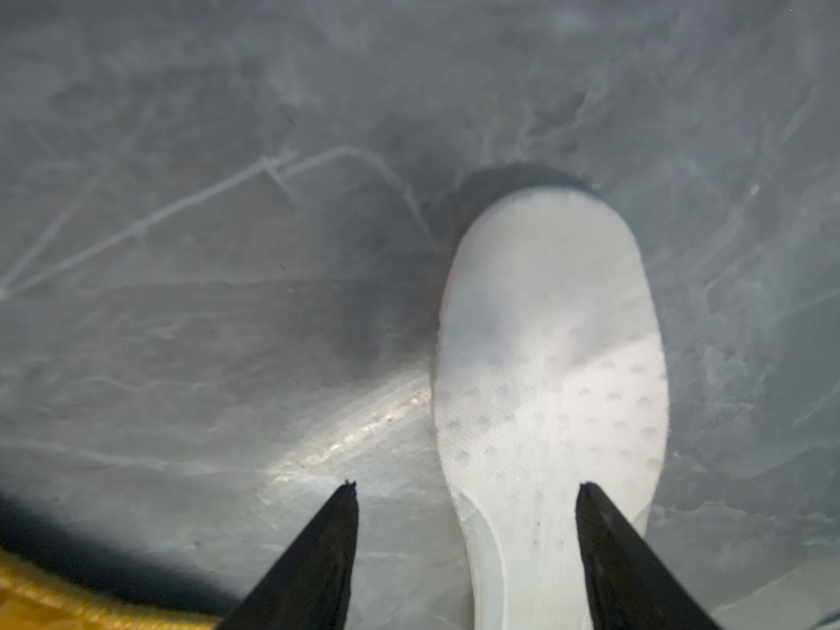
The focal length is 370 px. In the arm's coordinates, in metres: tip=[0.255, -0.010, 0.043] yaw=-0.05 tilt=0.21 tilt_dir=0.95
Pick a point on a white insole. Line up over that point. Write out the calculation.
White insole: pixel (550, 400)
Spot straight below the gripper: (460, 433)
Gap right in the picture ~ 0.031 m
Gap up in the picture ~ 0.011 m
Picture right, in the arm's axes = (cos(yaw), sin(yaw)) = (cos(-0.05), sin(-0.05)) = (0.999, -0.050)
Picture up, in the arm's axes = (-sin(yaw), cos(yaw)) = (0.050, 0.999)
Move = gap right * picture right + gap up * picture up = 0.031 * (0.999, -0.050) + 0.011 * (0.050, 0.999) = (0.032, 0.009) m
Goal = tip + move = (0.255, -0.010) + (0.032, 0.009) = (0.287, -0.001) m
Distance to move = sqrt(0.032**2 + 0.009**2) = 0.033 m
Lined up before the move (within 0.02 m)? 0.033 >= 0.02, so no
